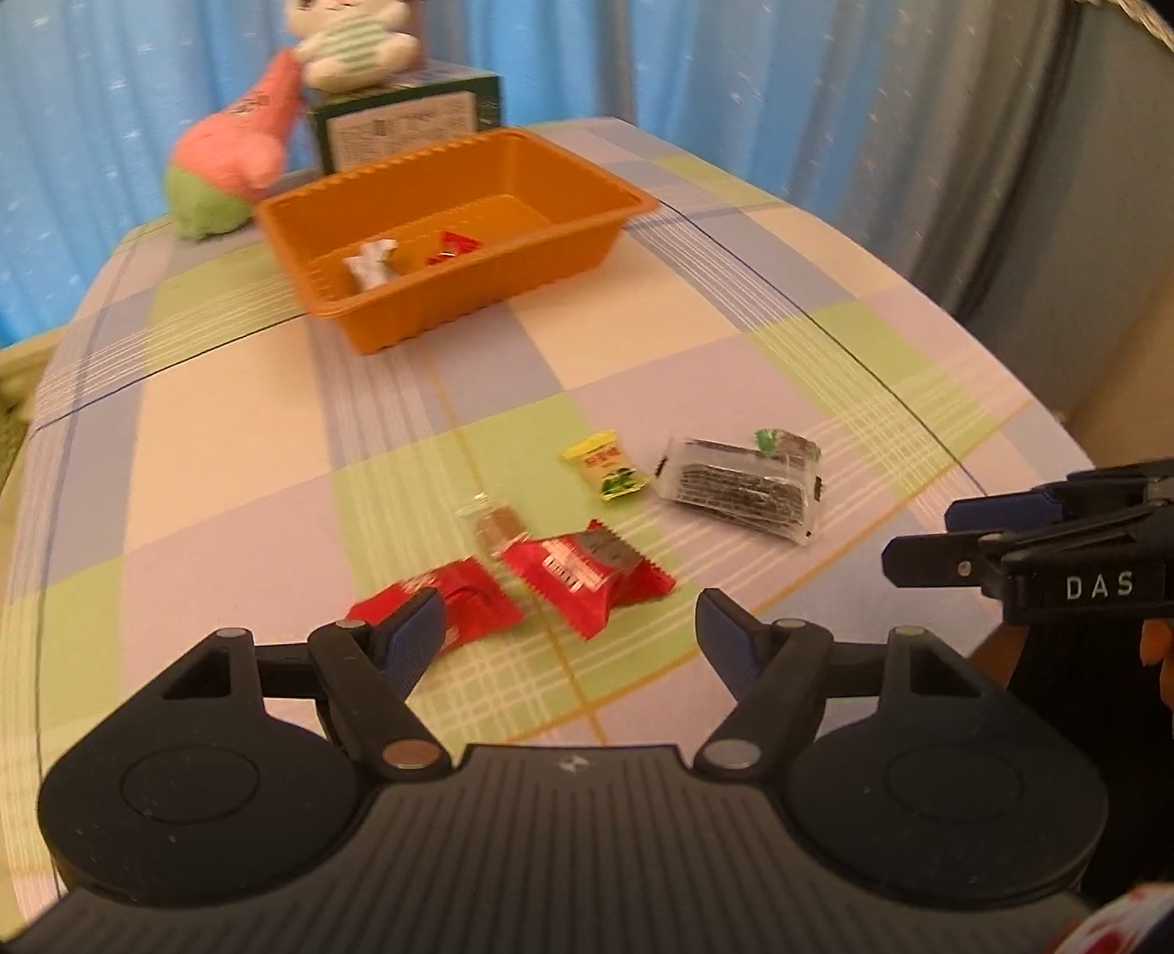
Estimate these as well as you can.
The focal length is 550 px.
For a two-finger grasp, how wide is the yellow sachet (cm)? Reply in plain English.
=> Around 2.6 cm, I'd say.
If I'm looking through this camera, how far away is the orange tray (cm)? Reply in plain English.
=> Its depth is about 32.2 cm.
What distance is there between the orange tray at [367, 323] and the yellow sachet at [607, 464] (cm)? Reply in plain English.
=> I get 17.7 cm.
What's the camera depth reading for the yellow sachet (cm)? Reply in plain English.
=> About 28.5 cm.
